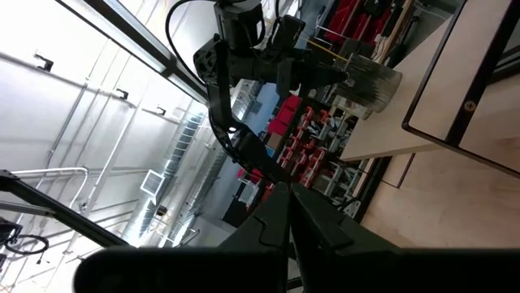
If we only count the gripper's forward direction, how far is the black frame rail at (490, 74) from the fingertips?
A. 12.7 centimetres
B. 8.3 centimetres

A

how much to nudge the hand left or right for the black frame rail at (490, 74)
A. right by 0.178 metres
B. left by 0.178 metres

A

